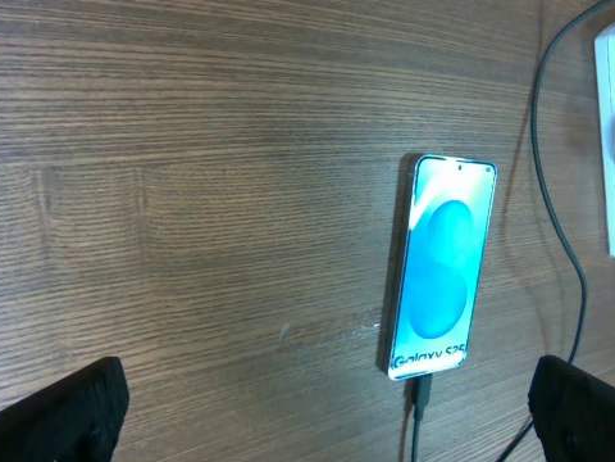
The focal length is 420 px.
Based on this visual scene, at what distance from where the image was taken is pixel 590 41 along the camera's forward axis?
1.001 ft

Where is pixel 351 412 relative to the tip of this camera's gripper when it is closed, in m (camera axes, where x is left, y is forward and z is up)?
(-0.024, 0.173, -0.084)

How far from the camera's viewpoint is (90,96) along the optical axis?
0.172 meters

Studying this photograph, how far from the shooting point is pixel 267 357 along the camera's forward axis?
231 millimetres

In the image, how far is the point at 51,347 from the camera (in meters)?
0.183

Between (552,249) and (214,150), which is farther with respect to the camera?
(552,249)

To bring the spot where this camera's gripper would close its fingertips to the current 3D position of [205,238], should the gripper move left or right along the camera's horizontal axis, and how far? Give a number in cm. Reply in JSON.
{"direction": "left", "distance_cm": 5.3}

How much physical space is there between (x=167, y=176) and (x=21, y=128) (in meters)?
0.055

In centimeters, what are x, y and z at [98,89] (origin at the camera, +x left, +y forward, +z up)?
(8.4, 17.2, 5.7)

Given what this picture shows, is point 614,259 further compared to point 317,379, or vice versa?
point 614,259

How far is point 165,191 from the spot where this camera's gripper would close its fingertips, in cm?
12.9

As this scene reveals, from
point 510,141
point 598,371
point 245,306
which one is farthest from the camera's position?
point 598,371

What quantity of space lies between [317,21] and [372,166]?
0.265ft

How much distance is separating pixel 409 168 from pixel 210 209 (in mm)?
122

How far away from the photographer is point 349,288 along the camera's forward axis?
0.811 ft

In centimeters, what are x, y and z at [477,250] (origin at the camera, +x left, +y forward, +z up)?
(-11.6, 27.8, -1.4)

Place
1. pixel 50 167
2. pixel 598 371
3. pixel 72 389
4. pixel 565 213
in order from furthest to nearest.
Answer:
pixel 598 371
pixel 565 213
pixel 50 167
pixel 72 389

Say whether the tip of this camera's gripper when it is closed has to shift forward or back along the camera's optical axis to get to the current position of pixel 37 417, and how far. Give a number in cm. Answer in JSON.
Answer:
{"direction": "back", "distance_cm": 2.6}

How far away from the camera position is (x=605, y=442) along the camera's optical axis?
0.223 ft

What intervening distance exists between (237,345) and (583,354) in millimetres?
360

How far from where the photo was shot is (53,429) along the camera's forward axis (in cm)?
7.3

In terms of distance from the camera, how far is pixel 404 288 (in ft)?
0.843

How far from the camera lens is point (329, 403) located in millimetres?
258

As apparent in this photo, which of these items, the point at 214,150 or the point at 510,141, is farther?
the point at 510,141

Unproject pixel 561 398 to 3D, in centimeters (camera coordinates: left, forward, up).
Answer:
(-5.1, 8.0, -3.4)

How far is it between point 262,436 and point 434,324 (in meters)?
0.129

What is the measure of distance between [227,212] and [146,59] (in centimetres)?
7.4
